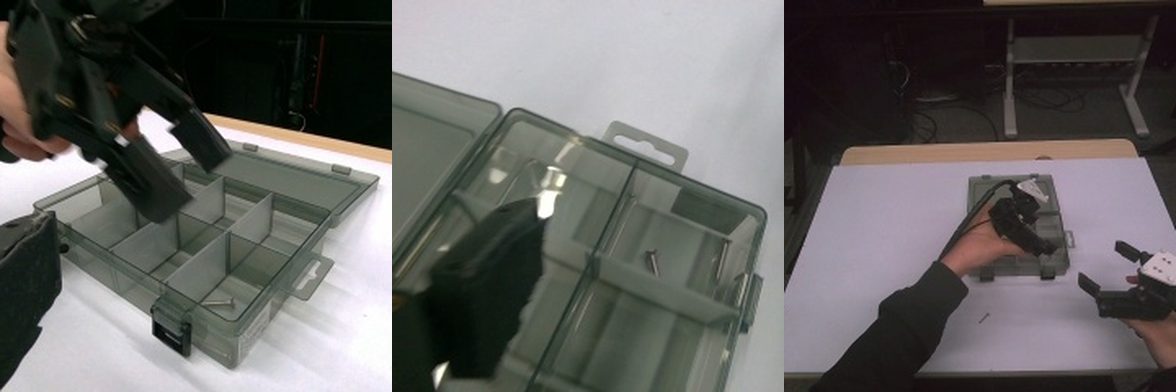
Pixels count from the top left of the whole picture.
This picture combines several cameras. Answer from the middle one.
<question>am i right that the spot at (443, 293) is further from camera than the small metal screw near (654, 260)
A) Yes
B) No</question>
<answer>B)</answer>
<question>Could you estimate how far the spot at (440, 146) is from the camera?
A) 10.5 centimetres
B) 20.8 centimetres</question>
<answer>B)</answer>
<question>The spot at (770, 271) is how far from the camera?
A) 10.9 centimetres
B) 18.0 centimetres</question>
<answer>B)</answer>
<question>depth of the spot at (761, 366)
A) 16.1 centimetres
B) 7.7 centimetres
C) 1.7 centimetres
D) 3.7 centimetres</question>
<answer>A)</answer>
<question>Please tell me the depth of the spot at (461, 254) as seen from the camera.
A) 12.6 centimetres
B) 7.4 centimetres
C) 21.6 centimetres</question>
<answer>B)</answer>
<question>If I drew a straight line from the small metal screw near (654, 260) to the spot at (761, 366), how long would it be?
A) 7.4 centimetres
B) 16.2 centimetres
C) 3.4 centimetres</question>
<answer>A)</answer>
